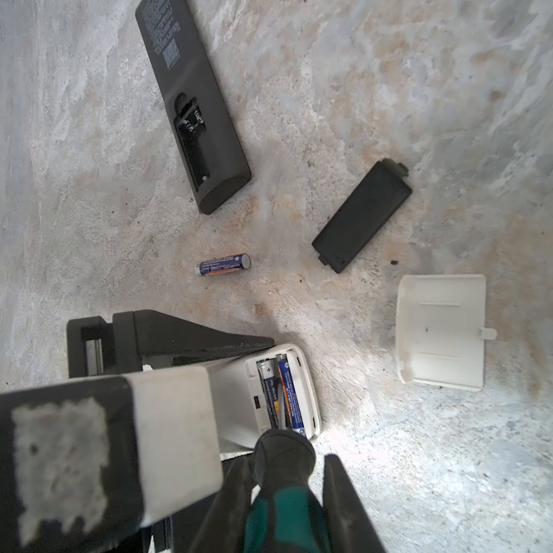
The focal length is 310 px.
> If a grasp were aimed at the exact centre of this view, on which side of the gripper would the black cover at (379,194) be, right or left?
right
> If an object sitting exactly at the photo's centre swapped places with the black cover at (379,194), which way would that object move, right or left?
right
